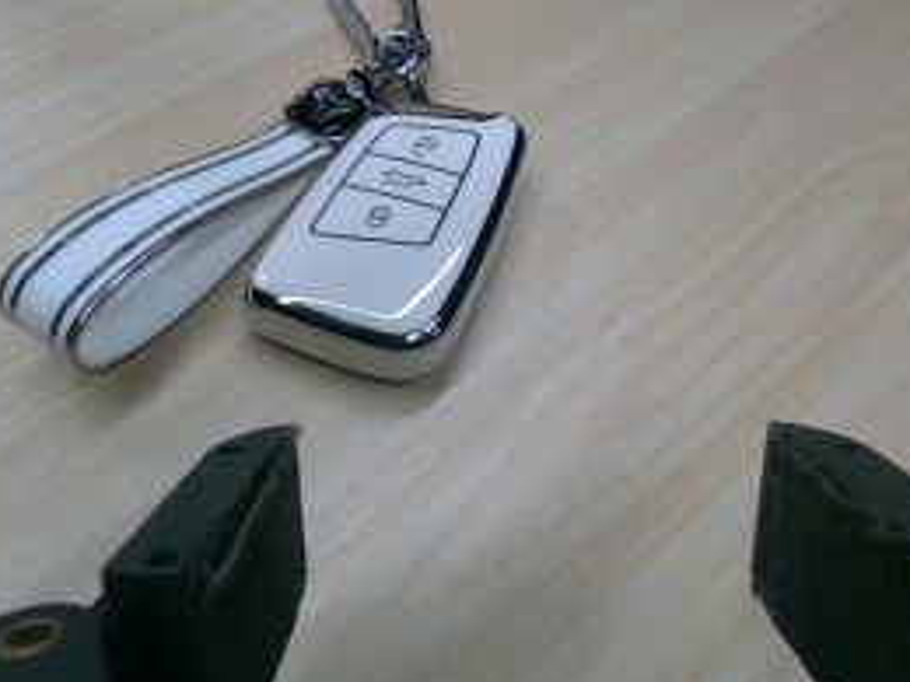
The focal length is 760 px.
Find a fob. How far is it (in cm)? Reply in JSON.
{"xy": [372, 267], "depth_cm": 13.9}
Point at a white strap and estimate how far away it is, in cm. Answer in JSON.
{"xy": [134, 257], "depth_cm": 13.1}
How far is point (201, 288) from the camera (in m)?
0.148
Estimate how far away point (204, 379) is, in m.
0.144
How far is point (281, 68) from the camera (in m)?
0.188
